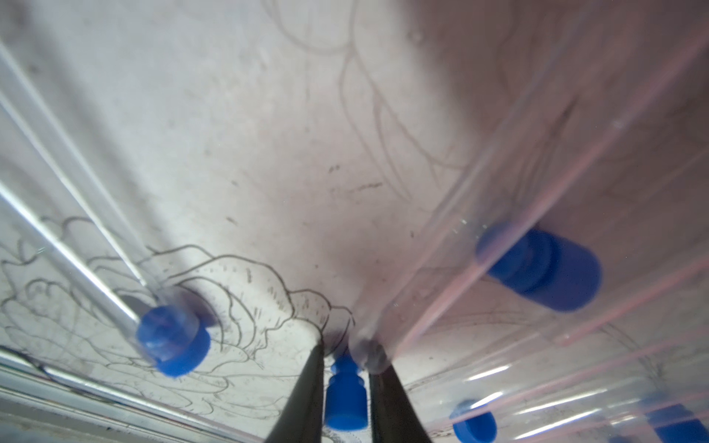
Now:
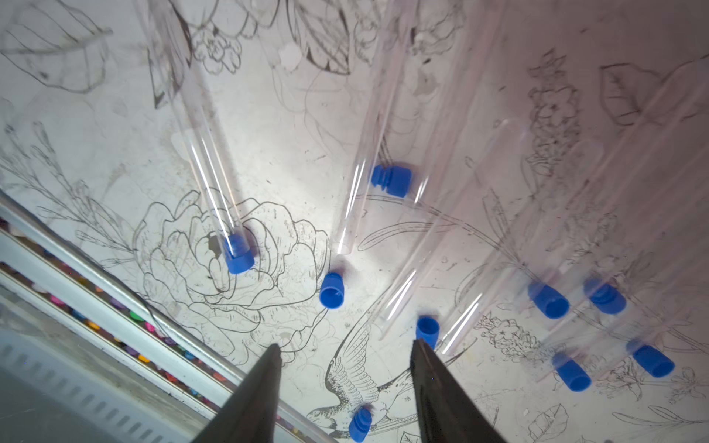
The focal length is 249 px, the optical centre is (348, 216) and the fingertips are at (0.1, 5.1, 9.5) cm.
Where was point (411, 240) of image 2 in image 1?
[502, 333]
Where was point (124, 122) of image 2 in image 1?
out of view
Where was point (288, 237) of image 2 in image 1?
[276, 310]
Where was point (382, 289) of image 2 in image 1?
[424, 375]
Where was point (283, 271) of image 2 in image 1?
[264, 346]
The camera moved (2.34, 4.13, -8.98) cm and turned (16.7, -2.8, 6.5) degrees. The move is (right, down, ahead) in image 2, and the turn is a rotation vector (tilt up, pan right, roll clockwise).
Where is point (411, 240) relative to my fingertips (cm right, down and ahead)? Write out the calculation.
Match in image 1: (502, 333)
Lens distortion: small
Corrected for the turn = (502, 333) rotated by (-16.7, 2.8, -6.5) degrees = (574, 420)
Disparity in y = 420 - 240 = 180 px
Pixels from centre = 420 - 216 = 204 px
Depth = (focal length · move down - pixels from centre · move ahead) / disparity = (249 · 4.13 - 204 · (-8.98)) / 180 = (1028.37 - (-1831.92)) / 180 = 2860.29 / 180 = 15.9 cm
Right of the camera = (x - centre x) · depth / focal length = (411 - 348) · 15.9 / 249 = 4.0 cm
Down from the camera = (y - centre y) · depth / focal length = (240 - 216) · 15.9 / 249 = 1.5 cm
From the fingertips = (right, down, depth) - fingertips = (4.0, 1.5, 15.9) - (0.1, 5.1, 9.5) = (3.9, -3.6, 6.4) cm
Between the fingers? no
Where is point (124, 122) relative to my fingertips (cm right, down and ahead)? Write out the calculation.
Match in image 1: out of view, so can't triangulate
Depth ≈ 13.8 cm
Right of the camera ≈ -12.4 cm
Down from the camera ≈ -4.9 cm
From the fingertips = (right, down, depth) - fingertips = (-12.4, -4.9, 13.8) - (0.1, 5.1, 9.5) = (-12.5, -10.0, 4.3) cm
Between the fingers? no
